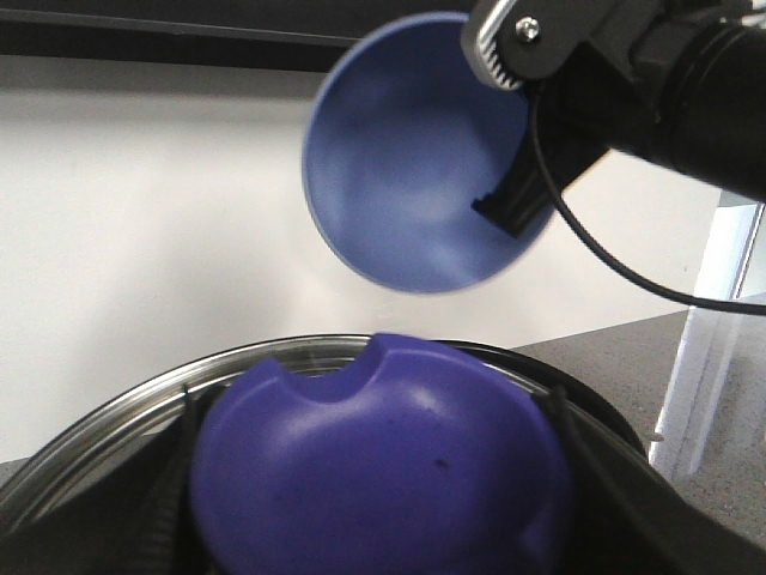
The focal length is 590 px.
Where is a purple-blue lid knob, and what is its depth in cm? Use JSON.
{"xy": [408, 461], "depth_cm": 9.0}
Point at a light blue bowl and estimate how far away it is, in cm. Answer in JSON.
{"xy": [411, 140], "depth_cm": 33.4}
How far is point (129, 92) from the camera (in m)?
0.412
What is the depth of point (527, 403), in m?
0.094
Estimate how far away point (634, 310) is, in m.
0.760
